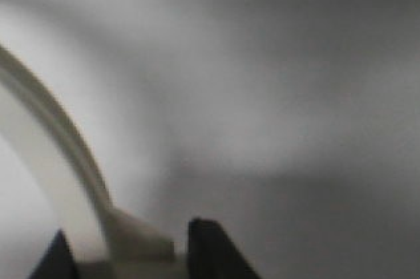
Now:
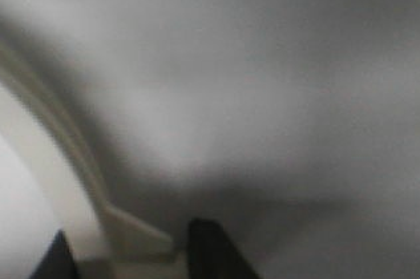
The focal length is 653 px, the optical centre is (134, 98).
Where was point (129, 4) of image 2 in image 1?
[25, 32]
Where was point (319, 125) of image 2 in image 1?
[164, 135]
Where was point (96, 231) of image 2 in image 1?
moved
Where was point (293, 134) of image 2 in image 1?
[144, 141]
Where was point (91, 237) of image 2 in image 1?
moved
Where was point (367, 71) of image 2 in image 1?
[200, 96]
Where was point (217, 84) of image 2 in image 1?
[88, 98]
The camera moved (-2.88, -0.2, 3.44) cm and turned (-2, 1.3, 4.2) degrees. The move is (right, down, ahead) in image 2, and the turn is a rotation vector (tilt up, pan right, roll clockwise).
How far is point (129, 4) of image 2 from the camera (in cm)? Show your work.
Match in image 1: (25, 32)
Lens distortion: small
Corrected for the turn = (25, 32) rotated by (2, -1.3, -4.2) degrees = (4, 17)
Shift in x = 4 - 129 = -125 px
Pixels from centre = 4 - 134 = -130 px
Depth = (focal length * move right - pixels from centre * move ahead) / shift = (653 * (-2.88) - (-130) * 3.44) / (-125) = (-1880.64 - (-447.2)) / (-125) = -1433.44 / (-125) = 11.5 cm
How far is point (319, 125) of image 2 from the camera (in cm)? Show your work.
Match in image 1: (164, 135)
Lens distortion: small
Corrected for the turn = (164, 135) rotated by (2, -1.3, -4.2) degrees = (151, 110)
Shift in x = 151 - 319 = -168 px
Pixels from centre = 151 - 134 = 17 px
Depth = (focal length * move right - pixels from centre * move ahead) / shift = (653 * (-2.88) - 17 * 3.44) / (-168) = (-1880.64 - 58.48) / (-168) = -1939.12 / (-168) = 11.5 cm
